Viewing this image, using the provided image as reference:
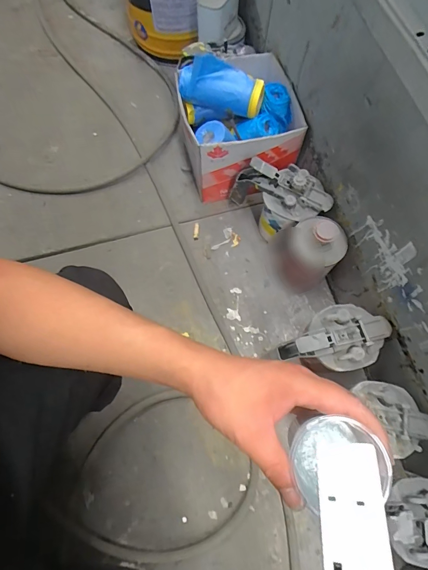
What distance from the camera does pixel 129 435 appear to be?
62.5 cm

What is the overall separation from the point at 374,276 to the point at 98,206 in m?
0.589

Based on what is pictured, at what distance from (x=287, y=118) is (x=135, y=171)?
36.0 centimetres

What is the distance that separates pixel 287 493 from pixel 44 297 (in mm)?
241

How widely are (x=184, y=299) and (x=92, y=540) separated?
44.7 cm

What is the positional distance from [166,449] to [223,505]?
0.444 ft

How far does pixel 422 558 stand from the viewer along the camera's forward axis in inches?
17.69

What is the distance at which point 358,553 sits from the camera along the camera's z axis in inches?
6.68

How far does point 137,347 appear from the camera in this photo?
279 millimetres

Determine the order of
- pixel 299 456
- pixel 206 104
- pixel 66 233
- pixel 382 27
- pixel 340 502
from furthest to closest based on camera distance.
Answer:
pixel 66 233, pixel 206 104, pixel 382 27, pixel 299 456, pixel 340 502

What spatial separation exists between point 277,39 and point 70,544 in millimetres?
975

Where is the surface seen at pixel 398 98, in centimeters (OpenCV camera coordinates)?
(22.3, -22.6, 41.3)

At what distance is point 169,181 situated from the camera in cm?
80.2

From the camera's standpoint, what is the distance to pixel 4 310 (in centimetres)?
28.7

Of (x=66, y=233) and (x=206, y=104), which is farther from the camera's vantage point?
(x=66, y=233)

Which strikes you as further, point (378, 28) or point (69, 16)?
point (69, 16)

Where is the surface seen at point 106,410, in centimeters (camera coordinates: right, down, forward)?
(-20.1, 23.5, 64.2)

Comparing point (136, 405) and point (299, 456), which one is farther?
point (136, 405)

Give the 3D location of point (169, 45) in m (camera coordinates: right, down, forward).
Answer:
(-0.116, -0.621, 0.886)

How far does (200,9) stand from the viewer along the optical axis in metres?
0.724

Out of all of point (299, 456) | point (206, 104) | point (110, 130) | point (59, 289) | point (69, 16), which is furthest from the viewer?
point (69, 16)

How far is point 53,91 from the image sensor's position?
0.904 metres

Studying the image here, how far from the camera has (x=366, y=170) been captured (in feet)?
1.717
